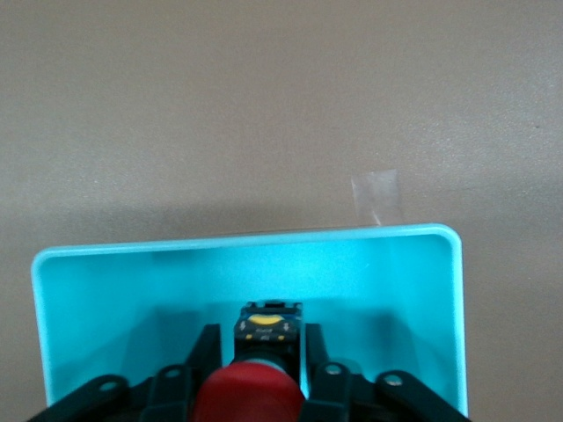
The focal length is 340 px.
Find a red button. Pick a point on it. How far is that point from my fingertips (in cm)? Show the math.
Where the fingertips would meet: at (262, 343), depth ≈ 16.4 cm
Red button: at (250, 394), depth ≈ 10.5 cm
Forward = object depth - fingertip depth = 10.5 - 16.4 = -5.9 cm
Right of the fingertips ≈ 0.0 cm
Down from the fingertips ≈ -0.6 cm
Distance = √(forward² + right² + down²) = √((-5.9)² + 0.0² + (-0.6)²) = 5.9 cm
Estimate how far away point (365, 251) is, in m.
0.179
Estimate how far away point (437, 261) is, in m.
0.149
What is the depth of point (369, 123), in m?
0.175
